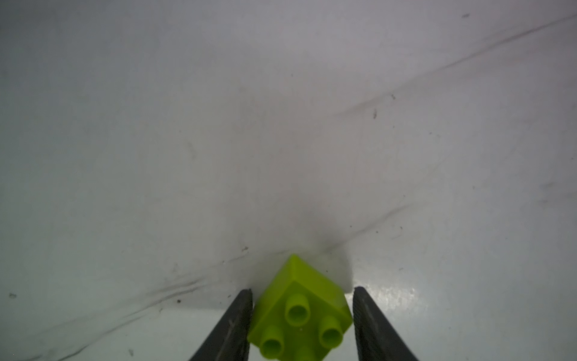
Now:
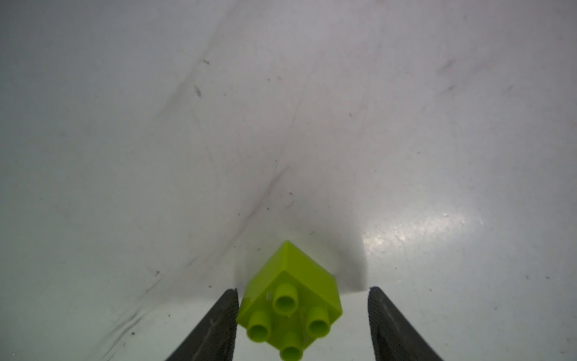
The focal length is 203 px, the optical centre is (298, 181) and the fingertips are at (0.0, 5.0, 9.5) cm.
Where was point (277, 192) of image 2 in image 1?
[391, 222]
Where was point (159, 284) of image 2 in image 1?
[240, 260]
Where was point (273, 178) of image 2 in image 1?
[394, 209]
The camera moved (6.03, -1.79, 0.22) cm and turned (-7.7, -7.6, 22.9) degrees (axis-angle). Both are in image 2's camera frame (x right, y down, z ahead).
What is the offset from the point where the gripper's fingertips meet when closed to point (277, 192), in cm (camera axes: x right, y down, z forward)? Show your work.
In image 1: (391, 222)
Lens distortion: small
Without the rotation = (391, 222) rotated by (7.7, 7.6, -22.9) degrees = (429, 149)
Disparity in x = 429 - 277 = 152 px
Pixels from centre = 429 - 298 = 131 px
Depth = (focal length * move right - pixels from centre * move ahead) / disparity = (203 * 6.03 - 131 * 0.22) / 152 = (1224.09 - 28.82) / 152 = 1195.27 / 152 = 7.9 cm
Right of the camera = (x - centre x) * depth / focal length = (277 - 298) * 7.9 / 203 = -0.8 cm
Down from the camera = (y - centre y) * depth / focal length = (192 - 181) * 7.9 / 203 = 0.4 cm
From the fingertips = (right, down, depth) - fingertips = (-0.8, 0.4, 7.9) - (0.0, 5.0, 9.5) = (-0.8, -4.6, -1.6) cm
Would closing now pinch that exact spot? no
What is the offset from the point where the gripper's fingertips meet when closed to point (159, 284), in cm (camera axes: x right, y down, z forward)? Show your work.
In image 1: (240, 260)
Lens distortion: small
Without the rotation = (240, 260) rotated by (7.7, 7.6, -22.9) degrees = (297, 239)
Disparity in x = 297 - 159 = 138 px
Pixels from centre = 297 - 298 = -1 px
Depth = (focal length * move right - pixels from centre * move ahead) / disparity = (203 * 6.03 - (-1) * 0.22) / 138 = (1224.09 - (-0.22)) / 138 = 1224.31 / 138 = 8.9 cm
Right of the camera ≈ -6.1 cm
Down from the camera ≈ 4.2 cm
From the fingertips = (right, down, depth) - fingertips = (-6.1, 4.2, 8.9) - (0.0, 5.0, 9.5) = (-6.1, -0.8, -0.6) cm
Would closing now pinch that exact spot? no
